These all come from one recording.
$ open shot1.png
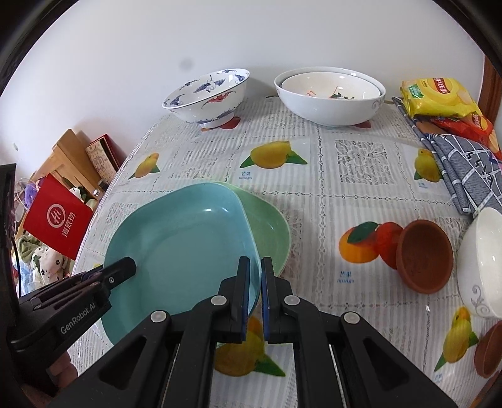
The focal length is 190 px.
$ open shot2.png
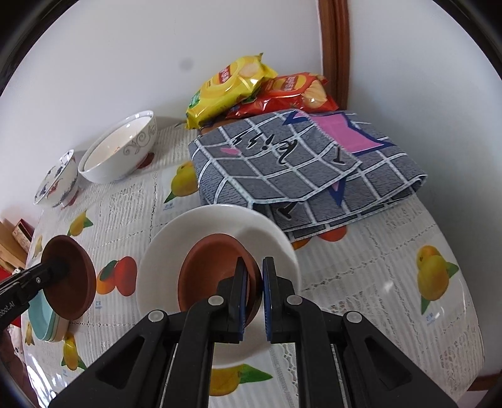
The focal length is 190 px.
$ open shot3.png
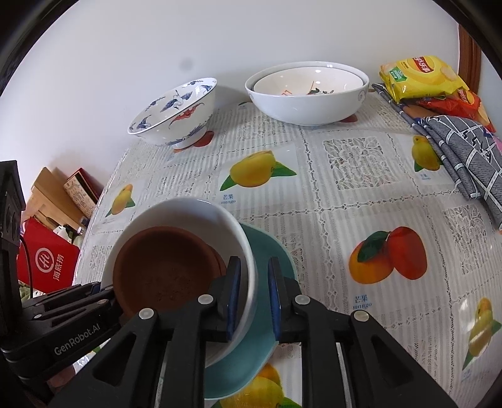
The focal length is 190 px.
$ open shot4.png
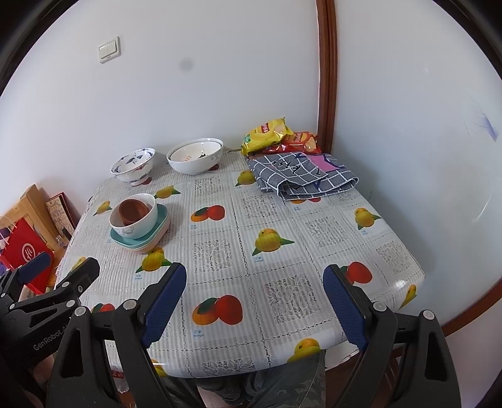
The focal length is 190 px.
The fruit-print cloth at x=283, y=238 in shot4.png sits 394 mm from the camera.
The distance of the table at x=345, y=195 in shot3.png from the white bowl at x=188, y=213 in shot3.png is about 153 mm.
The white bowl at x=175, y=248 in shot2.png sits 152 mm from the camera.
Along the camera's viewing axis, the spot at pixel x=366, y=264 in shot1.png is 161 mm out.
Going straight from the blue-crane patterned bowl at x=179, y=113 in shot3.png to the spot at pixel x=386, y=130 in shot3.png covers 306 mm.
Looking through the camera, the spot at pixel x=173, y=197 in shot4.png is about 514 mm away.
